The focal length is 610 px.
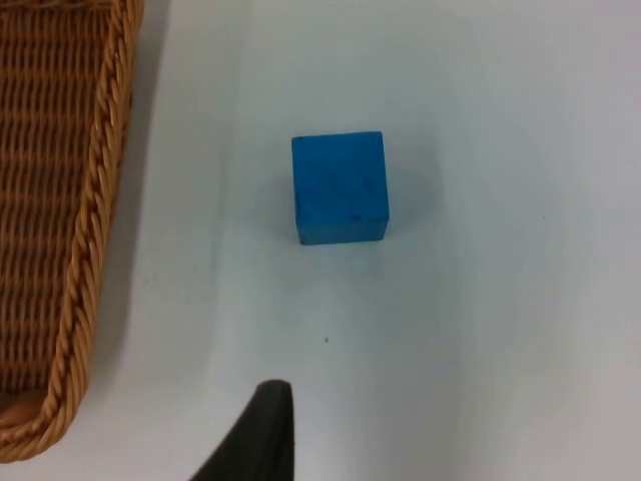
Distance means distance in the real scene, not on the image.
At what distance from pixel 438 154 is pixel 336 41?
10.1cm

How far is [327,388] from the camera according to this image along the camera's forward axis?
1.136ft

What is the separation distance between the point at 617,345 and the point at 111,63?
1.042 ft

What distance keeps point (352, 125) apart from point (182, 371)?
0.181m

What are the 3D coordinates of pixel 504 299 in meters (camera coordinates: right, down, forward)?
(0.107, 0.024, 0.355)

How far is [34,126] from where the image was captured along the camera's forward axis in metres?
0.372

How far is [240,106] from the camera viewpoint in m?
0.388

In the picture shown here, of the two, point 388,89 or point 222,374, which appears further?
point 388,89

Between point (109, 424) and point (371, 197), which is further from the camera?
point (109, 424)

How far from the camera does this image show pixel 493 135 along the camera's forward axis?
1.243 feet

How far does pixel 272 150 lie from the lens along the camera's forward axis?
38.1 centimetres

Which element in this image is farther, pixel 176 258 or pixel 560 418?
pixel 176 258

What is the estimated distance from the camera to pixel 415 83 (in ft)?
1.274

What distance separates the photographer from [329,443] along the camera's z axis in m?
0.340

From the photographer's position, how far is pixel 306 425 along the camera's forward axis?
342 millimetres

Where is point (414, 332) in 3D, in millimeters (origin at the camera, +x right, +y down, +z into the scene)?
(55, 43, 352)

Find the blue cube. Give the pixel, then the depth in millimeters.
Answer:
[341,186], 319 millimeters

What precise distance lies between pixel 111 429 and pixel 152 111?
194mm
